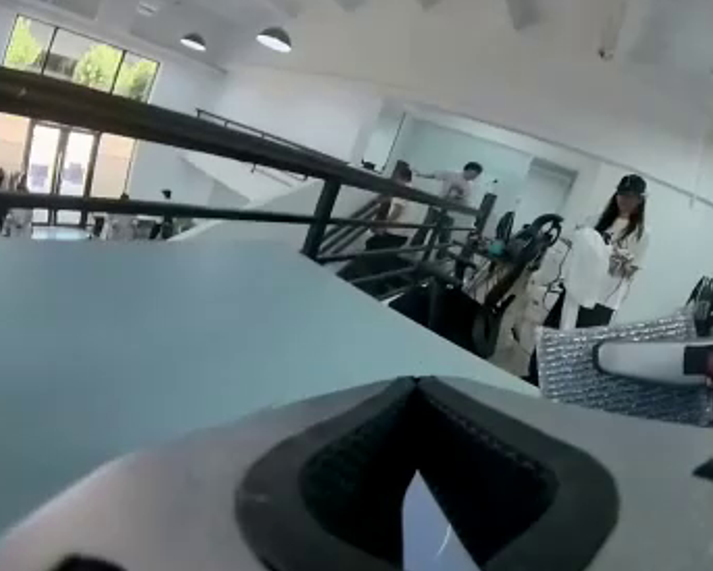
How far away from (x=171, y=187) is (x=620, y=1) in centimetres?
778.9

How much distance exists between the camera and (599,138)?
2741 mm

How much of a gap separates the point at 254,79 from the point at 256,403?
255.84 inches

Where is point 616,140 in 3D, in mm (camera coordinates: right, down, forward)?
(3016, -1610, 2643)

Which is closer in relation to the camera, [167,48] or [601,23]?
[601,23]

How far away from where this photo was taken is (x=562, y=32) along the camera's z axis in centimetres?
256.8

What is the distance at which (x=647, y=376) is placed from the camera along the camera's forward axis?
0.517ft

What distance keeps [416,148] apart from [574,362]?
5422 mm

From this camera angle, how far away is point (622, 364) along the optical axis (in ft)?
0.556

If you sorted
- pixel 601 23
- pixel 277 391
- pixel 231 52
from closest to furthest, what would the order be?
pixel 277 391, pixel 601 23, pixel 231 52

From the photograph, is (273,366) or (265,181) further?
(265,181)

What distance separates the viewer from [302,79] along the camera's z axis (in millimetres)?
4644

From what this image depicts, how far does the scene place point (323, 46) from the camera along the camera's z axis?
4.286 meters

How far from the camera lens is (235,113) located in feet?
18.138

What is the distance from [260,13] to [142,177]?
12.852 ft

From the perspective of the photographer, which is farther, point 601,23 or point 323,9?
point 323,9

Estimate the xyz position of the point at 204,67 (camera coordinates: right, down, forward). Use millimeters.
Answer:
(-3385, -4389, 5438)

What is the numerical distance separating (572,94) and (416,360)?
405.6 centimetres

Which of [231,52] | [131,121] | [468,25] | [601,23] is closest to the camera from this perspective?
[131,121]

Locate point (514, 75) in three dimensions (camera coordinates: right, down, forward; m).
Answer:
(1.944, -2.609, 3.054)

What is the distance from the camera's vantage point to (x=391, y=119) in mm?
4949

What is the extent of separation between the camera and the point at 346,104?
172.18 inches

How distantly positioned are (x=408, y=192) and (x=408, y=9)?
12.999ft
